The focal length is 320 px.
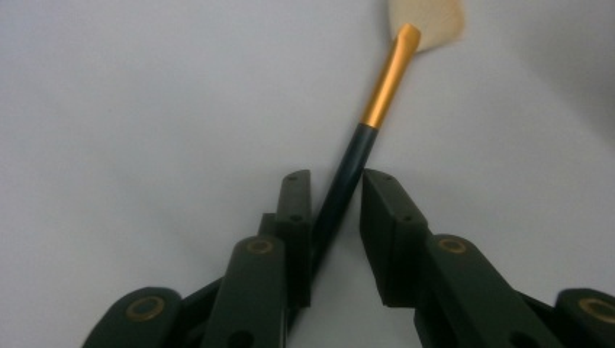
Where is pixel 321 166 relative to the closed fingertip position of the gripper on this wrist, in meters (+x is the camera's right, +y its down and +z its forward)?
(-0.004, -0.009, 0.001)

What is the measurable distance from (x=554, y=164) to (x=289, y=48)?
0.339 ft

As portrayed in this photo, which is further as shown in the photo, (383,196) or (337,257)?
(337,257)

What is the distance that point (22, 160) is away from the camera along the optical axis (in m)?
0.12

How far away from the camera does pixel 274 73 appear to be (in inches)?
4.45

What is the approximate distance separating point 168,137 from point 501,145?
0.12m

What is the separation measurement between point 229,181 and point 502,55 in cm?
10.7

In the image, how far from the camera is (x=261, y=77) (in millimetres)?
113

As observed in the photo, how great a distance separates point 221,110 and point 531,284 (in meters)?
0.13

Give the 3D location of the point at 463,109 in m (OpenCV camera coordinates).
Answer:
(0.056, -0.023, 0.112)

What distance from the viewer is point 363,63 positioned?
11.2cm

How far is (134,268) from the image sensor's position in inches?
4.59

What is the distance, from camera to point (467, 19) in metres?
0.11

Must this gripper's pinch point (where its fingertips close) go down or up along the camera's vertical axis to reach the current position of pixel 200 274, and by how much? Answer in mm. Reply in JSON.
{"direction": "down", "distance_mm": 31}

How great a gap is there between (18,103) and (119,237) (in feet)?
0.20

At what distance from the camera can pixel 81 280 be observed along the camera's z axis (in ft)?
0.39

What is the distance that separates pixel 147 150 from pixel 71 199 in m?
0.03

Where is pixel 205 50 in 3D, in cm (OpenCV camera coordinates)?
(-3.7, -4.5, 11.4)

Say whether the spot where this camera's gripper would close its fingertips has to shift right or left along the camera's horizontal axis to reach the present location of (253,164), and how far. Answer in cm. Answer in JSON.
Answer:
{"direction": "left", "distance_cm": 2.8}

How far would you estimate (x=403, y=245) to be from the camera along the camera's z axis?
0.07 meters

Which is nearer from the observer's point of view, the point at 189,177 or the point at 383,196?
the point at 383,196

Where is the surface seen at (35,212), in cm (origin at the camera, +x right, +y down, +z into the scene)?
(-10.1, 1.4, 11.7)

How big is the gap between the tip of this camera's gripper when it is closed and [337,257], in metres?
0.02

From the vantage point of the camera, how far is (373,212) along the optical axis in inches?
3.29
